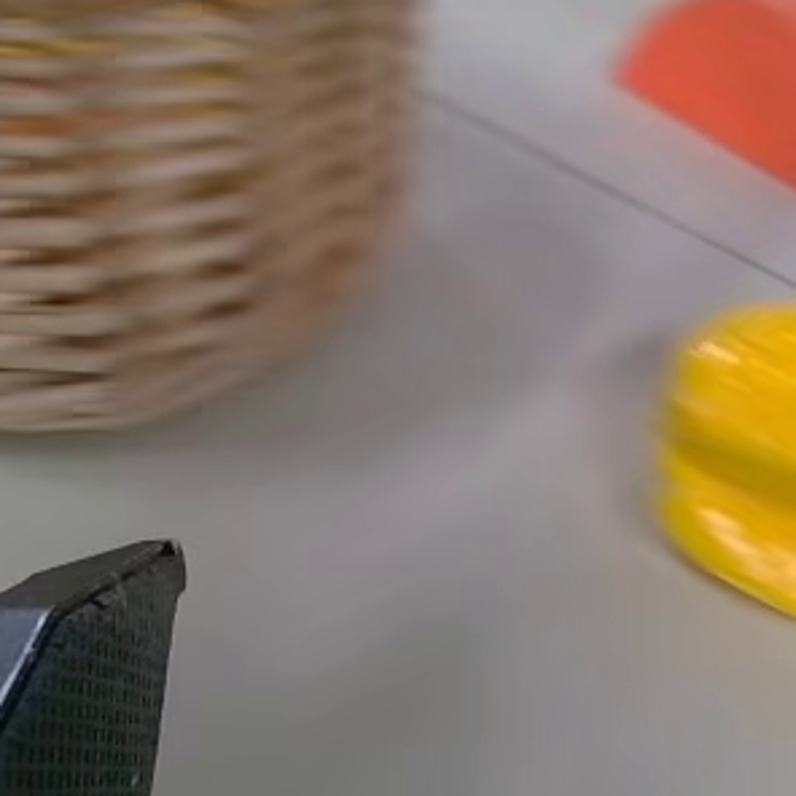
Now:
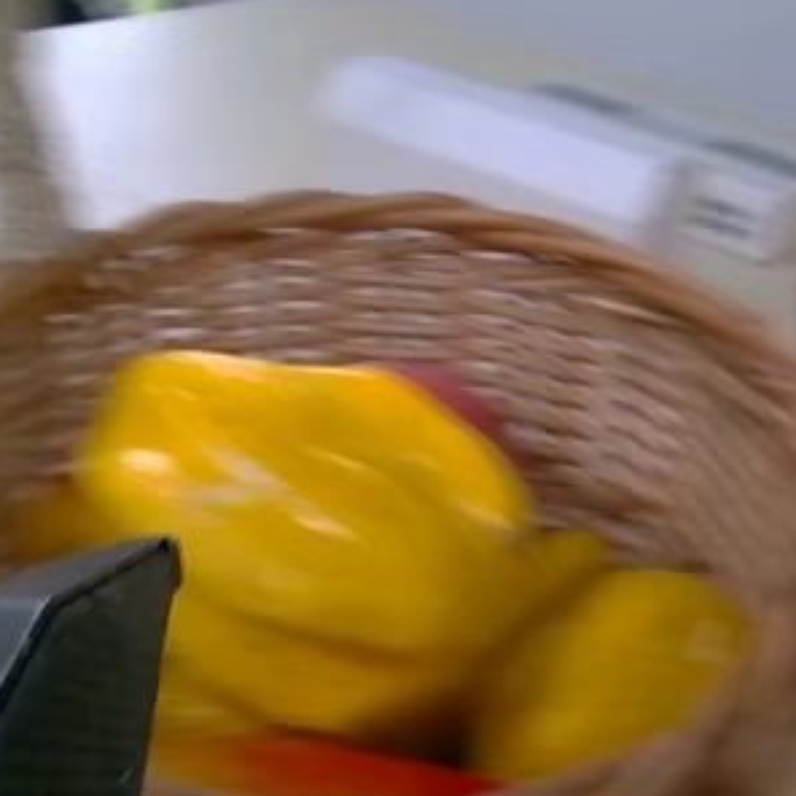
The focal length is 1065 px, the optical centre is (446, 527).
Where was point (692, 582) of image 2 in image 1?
hidden
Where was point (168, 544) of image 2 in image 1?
on the gripper
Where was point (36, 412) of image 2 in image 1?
out of view
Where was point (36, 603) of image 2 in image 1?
on the gripper
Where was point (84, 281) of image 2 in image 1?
out of view
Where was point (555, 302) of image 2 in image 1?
out of view
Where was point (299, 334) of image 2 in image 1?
out of view
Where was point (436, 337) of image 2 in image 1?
out of view
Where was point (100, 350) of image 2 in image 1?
out of view
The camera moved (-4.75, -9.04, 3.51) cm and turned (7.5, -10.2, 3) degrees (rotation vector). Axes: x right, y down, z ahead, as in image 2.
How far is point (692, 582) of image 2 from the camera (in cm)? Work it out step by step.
Same point in image 1: hidden, so can't triangulate
Depth by eye ~ 23.2 cm
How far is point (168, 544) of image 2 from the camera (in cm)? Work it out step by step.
Same point in image 1: it moves with the camera, so can't triangulate
Depth by eye ~ 10.1 cm
